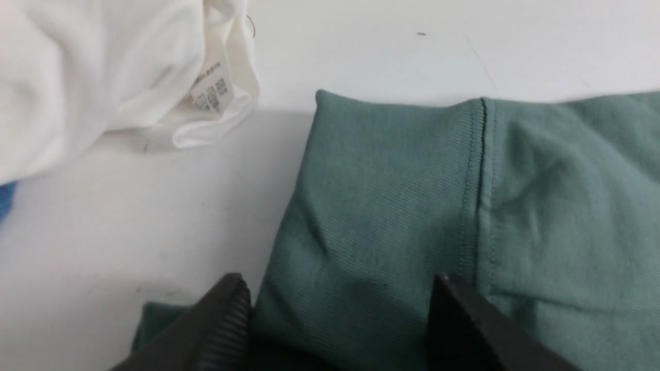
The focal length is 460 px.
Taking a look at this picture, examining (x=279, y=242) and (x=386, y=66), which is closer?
(x=279, y=242)

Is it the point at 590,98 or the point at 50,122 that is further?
the point at 590,98

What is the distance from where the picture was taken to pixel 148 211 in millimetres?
136

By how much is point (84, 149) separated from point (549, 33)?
172 millimetres

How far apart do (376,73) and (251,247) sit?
0.078 metres

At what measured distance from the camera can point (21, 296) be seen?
0.401 ft

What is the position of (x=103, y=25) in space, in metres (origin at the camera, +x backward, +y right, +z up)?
(-0.121, -0.059, 0.043)

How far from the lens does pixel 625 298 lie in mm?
125

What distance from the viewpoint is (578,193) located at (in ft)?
0.448

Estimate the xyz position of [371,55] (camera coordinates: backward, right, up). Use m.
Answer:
(-0.171, 0.014, 0.050)

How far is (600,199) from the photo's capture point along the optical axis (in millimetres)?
138

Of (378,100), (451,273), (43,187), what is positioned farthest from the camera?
(378,100)

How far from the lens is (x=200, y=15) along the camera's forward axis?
12.9 cm

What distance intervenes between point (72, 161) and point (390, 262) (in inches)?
3.91

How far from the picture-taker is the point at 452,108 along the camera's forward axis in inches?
6.06

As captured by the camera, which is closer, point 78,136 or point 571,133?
point 78,136

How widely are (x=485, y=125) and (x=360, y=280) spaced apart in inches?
2.60

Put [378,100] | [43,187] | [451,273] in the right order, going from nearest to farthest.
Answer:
[451,273], [43,187], [378,100]

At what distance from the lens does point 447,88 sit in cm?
16.7

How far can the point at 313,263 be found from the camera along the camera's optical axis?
4.83 inches

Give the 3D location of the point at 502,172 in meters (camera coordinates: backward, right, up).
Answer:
(-0.142, 0.052, 0.006)

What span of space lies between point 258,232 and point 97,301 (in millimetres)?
45

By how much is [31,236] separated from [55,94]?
0.040m
